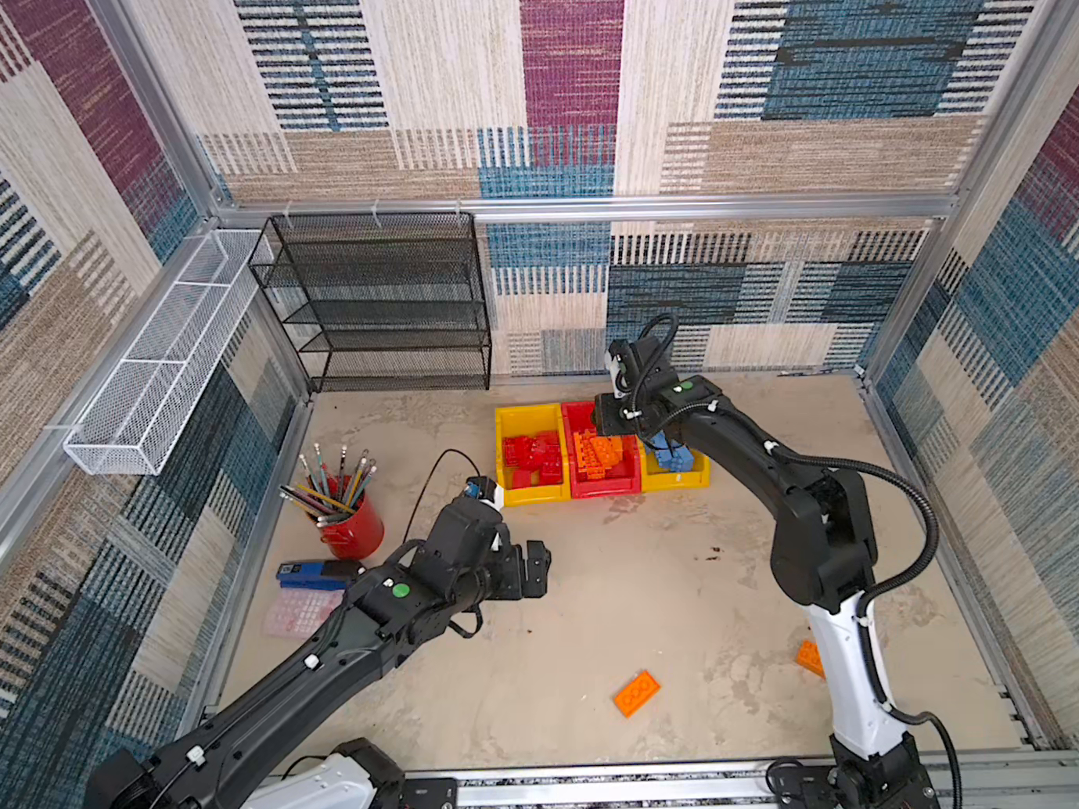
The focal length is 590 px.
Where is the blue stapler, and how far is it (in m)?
(302, 575), 0.924 m
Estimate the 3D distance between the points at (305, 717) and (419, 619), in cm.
11.6
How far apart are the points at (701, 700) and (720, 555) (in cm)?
23.3
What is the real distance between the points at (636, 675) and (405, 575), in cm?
42.9
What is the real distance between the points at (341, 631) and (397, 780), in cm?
27.3
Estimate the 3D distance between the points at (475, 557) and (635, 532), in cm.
46.5
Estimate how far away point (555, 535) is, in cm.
100.6
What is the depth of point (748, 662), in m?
0.867
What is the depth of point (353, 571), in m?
0.904
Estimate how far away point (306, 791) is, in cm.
56.7
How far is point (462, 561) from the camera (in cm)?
59.9
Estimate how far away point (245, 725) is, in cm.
44.2
